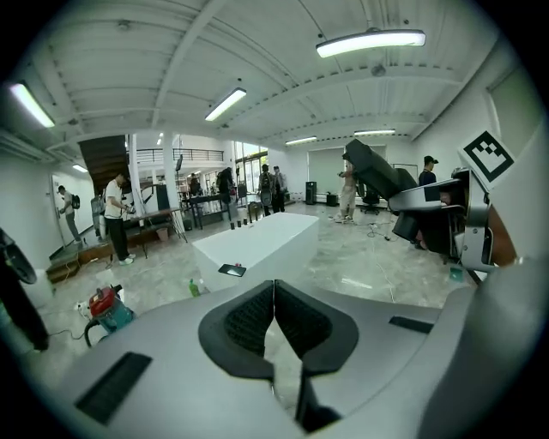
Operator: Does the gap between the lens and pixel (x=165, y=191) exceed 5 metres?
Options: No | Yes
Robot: No
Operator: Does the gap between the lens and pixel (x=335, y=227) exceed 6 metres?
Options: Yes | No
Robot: No
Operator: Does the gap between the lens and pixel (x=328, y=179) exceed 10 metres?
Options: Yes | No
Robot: No
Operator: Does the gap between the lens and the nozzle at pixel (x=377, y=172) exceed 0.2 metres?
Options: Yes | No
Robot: No
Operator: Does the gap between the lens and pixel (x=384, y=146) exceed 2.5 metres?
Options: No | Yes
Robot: Yes
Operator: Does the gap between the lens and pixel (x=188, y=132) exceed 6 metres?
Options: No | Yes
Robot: No
